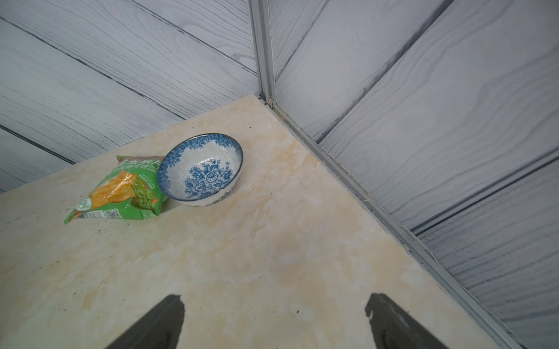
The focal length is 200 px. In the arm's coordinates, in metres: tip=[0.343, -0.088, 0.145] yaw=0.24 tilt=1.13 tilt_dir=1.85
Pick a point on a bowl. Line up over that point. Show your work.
Bowl: pixel (201, 169)
Going straight down, the gripper lands at: (288, 325)
Gap right in the picture: about -0.133 m
Gap up in the picture: about 0.192 m
Picture right, in the arm's axes = (cos(yaw), sin(yaw)) = (cos(0.24), sin(0.24)) = (0.971, 0.238)
Picture up, in the arm's axes = (-sin(yaw), cos(yaw)) = (-0.238, 0.971)
Move = gap right * picture right + gap up * picture up = -0.133 * (0.971, 0.238) + 0.192 * (-0.238, 0.971) = (-0.175, 0.155) m
New position = tip + move = (0.343, -0.088) + (-0.175, 0.155) = (0.168, 0.067) m
Length of the move = sqrt((-0.175)^2 + 0.155^2) = 0.234 m
Lined up already (within 0.02 m)? 0.234 >= 0.02, so no
